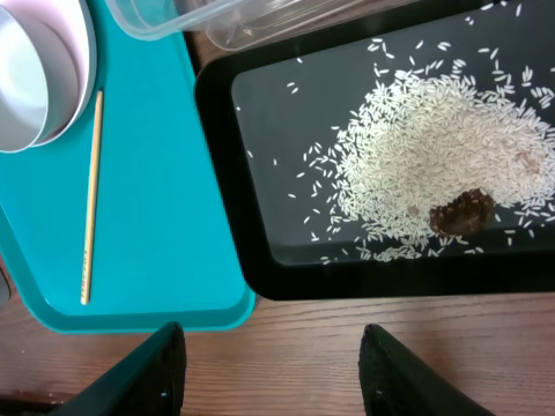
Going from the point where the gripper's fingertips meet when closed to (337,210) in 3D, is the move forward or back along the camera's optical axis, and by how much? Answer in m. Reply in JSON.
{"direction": "forward", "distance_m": 0.204}

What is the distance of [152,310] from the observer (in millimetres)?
396

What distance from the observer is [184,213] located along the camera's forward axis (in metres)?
0.342

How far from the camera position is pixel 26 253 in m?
0.426

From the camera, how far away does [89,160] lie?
353 millimetres

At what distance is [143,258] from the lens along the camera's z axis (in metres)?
0.374

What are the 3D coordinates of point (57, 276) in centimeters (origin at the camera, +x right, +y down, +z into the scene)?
(-25.2, 7.9, 42.3)

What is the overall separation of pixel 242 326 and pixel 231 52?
25.0cm

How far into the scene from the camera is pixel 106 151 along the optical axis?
34.4 cm

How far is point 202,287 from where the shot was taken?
36.5cm

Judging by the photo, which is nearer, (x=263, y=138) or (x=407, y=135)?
(x=407, y=135)

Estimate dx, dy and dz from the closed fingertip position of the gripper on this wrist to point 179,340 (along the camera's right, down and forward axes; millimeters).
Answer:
(-22, -2, -4)

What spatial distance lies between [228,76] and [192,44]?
1.59 inches

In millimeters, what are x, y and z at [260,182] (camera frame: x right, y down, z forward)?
(-14, -21, 309)

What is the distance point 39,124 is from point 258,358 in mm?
309

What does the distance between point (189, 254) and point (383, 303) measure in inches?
7.12

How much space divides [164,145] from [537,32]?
0.276 metres

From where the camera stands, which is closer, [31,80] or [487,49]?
[487,49]

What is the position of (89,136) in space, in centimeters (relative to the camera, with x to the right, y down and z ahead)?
(-17.5, -6.6, 34.4)

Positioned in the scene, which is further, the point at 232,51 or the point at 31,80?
the point at 31,80

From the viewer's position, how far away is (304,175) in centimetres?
29.6

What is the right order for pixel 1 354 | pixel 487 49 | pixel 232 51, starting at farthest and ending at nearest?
1. pixel 1 354
2. pixel 232 51
3. pixel 487 49

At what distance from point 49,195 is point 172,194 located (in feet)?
0.495

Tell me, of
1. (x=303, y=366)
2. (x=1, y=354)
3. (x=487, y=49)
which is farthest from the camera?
(x=1, y=354)

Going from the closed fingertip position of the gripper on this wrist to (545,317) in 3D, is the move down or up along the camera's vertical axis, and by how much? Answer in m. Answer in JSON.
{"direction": "down", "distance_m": 0.047}

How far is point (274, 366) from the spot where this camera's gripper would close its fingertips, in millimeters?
306

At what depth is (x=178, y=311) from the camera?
0.385 m
